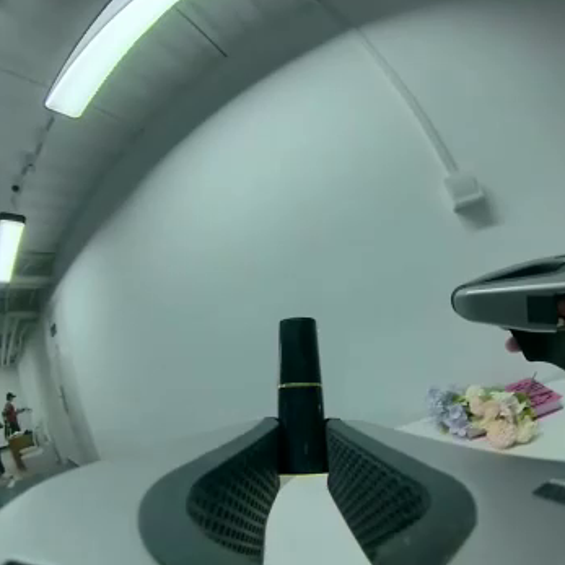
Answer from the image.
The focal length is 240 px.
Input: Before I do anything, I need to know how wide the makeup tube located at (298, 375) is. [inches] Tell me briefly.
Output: Width-wise, the makeup tube located at (298, 375) comes in at 0.8 in.
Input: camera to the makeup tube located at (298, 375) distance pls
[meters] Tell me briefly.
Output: The makeup tube located at (298, 375) appears at a camera distance of 0.111 m.
